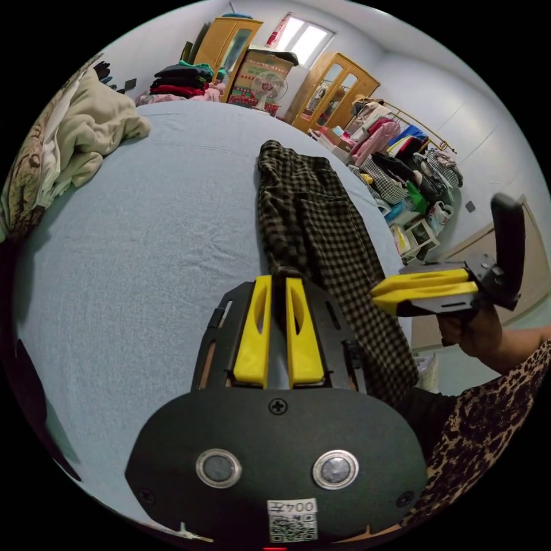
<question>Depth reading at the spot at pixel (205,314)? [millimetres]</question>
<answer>Roughly 185 millimetres.</answer>
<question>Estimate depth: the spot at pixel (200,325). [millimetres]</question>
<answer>Roughly 179 millimetres.</answer>
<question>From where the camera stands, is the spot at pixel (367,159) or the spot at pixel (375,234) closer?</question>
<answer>The spot at pixel (375,234).</answer>
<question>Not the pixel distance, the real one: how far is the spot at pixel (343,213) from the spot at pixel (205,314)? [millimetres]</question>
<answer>Roughly 348 millimetres.</answer>
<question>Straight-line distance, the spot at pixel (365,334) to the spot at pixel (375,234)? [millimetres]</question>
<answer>Roughly 338 millimetres.</answer>
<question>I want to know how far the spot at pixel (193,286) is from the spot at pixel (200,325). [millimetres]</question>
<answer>Roughly 51 millimetres.</answer>
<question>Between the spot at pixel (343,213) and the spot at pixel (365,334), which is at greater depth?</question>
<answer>The spot at pixel (343,213).</answer>
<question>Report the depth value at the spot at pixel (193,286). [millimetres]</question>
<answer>Roughly 192 millimetres.</answer>
